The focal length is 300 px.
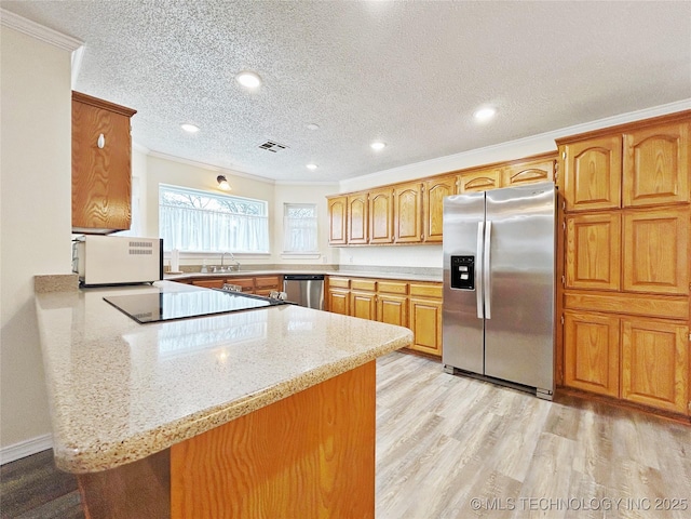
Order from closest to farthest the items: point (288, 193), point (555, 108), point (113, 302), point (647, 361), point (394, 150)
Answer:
point (113, 302), point (647, 361), point (555, 108), point (394, 150), point (288, 193)

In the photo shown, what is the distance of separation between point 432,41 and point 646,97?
1.93m

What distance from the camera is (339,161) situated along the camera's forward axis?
4.06 m

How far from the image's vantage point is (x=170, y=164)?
3887 millimetres

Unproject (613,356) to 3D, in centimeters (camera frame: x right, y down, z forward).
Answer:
(203, 73, 227)

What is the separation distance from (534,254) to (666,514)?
5.34ft

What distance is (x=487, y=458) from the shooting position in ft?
5.59

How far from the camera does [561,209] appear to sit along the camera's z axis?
98.1 inches

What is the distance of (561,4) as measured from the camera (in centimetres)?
152

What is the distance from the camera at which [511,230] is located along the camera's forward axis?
2582mm

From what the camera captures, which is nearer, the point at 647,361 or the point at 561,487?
the point at 561,487

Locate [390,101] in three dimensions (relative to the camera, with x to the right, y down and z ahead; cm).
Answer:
(37, -130, 246)

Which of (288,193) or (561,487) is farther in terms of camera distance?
(288,193)

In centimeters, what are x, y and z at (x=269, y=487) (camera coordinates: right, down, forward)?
(-16, 47, 62)

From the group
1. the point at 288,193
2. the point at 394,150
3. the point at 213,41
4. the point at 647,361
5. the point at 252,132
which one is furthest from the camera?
the point at 288,193

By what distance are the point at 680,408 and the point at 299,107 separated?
11.7ft

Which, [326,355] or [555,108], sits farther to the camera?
[555,108]

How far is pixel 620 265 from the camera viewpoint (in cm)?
225

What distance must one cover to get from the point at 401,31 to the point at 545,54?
0.95m

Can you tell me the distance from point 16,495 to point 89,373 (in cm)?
166

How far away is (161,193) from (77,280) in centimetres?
243

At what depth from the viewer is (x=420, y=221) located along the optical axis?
12.2ft

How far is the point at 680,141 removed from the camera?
2049 millimetres
